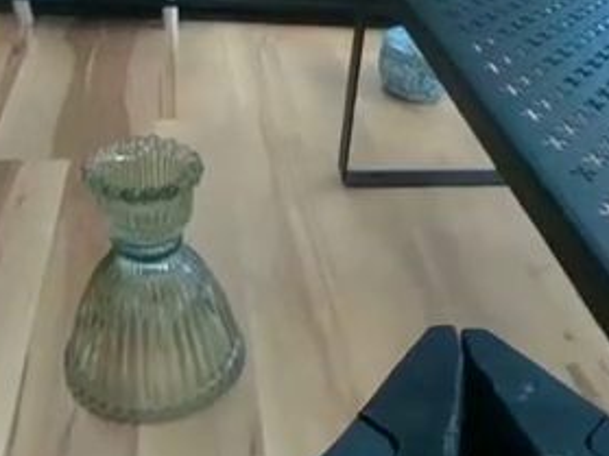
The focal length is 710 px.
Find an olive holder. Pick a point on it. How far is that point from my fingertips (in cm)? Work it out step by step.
Where the fingertips would meet: at (471, 354), depth ≈ 10.9 cm
Olive holder: at (151, 284), depth ≈ 25.5 cm
Forward = object depth - fingertip depth = 25.5 - 10.9 = 14.6 cm
Right of the fingertips ≈ -10.0 cm
Down from the fingertips ≈ 0.0 cm
Distance = √(forward² + right² + down²) = √(14.6² + (-10.0)² + 0.0²) = 17.7 cm
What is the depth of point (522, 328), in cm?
33.4
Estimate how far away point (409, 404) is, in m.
0.078
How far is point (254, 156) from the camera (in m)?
0.426
